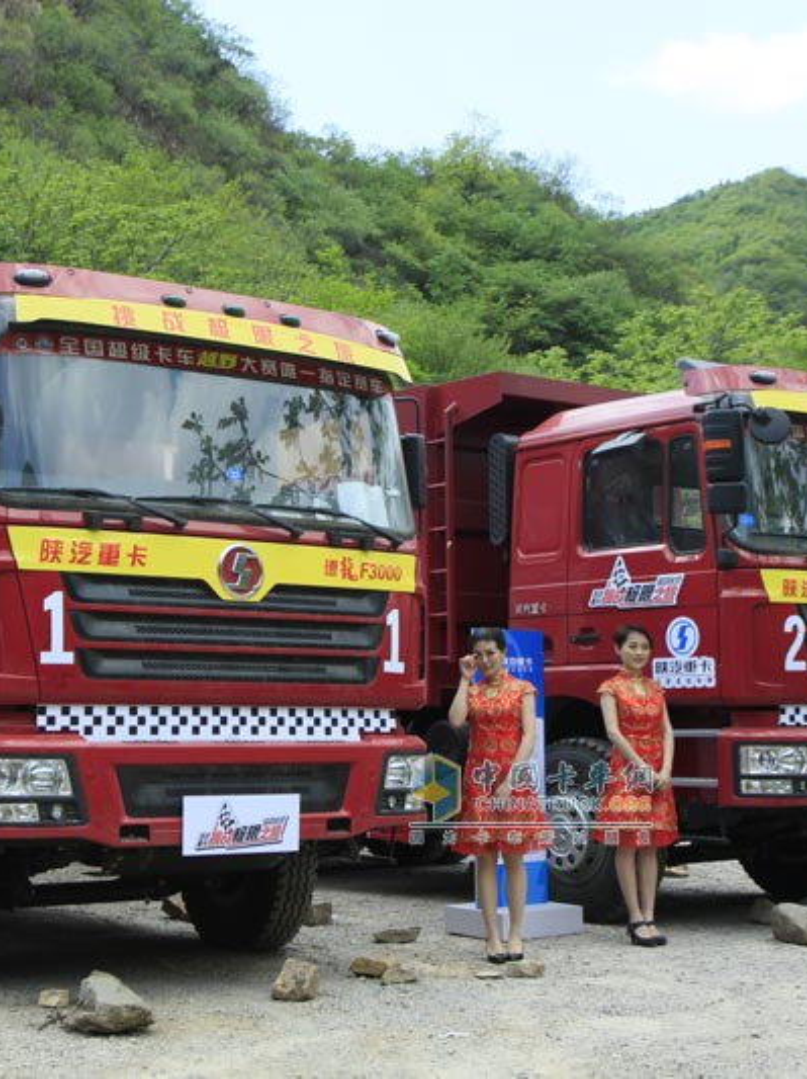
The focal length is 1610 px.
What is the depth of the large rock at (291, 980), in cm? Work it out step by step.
Opposite edges: (271, 985), (319, 985)
Actual size ≈ 20.5 cm
Size in the image = 319 - 271 = 48 px
Depth = focal length · actual size / size in the image = 1610 · 20.5 / 48 = 687.6 cm
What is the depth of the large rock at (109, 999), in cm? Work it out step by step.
Opposite edges: (63, 1019), (154, 1019)
Actual size ≈ 34.7 cm
Size in the image = 154 - 63 = 91 px
Depth = focal length · actual size / size in the image = 1610 · 34.7 / 91 = 613.9 cm
